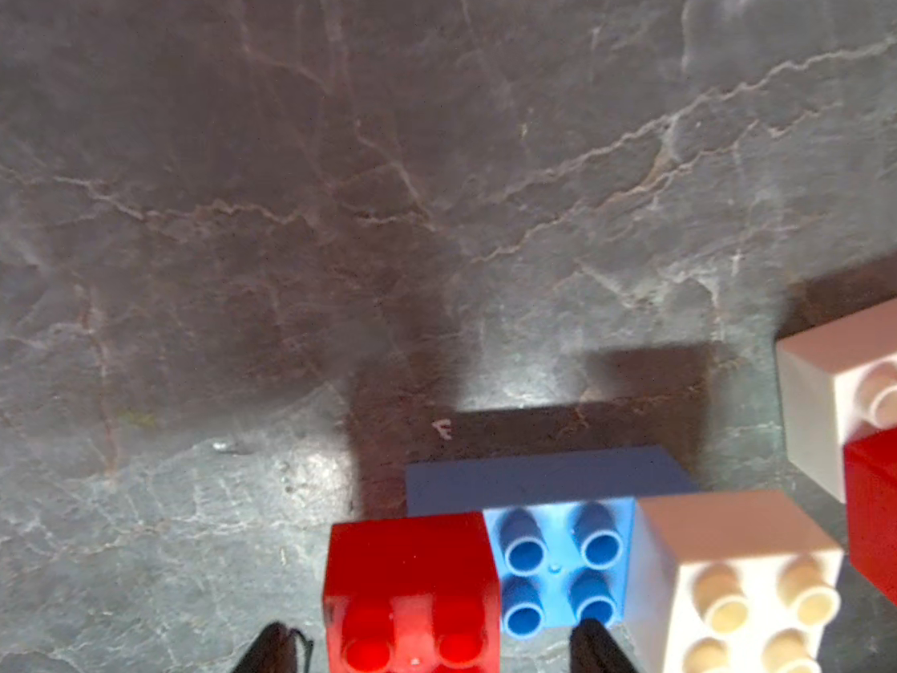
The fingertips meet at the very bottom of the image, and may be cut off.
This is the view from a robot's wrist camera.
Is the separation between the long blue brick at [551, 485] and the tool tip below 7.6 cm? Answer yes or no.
yes

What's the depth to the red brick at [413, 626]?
9 cm

